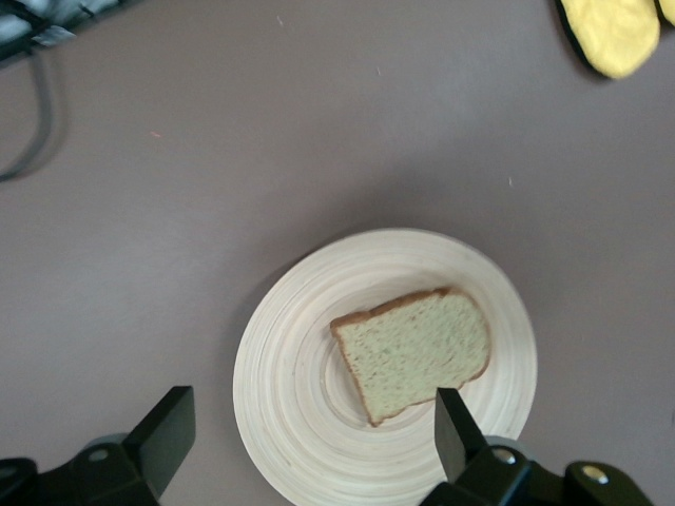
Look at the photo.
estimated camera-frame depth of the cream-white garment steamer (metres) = can't see any cream-white garment steamer
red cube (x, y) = not in the image
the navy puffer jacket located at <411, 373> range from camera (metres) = not in frame
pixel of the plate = <290, 370>
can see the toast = true
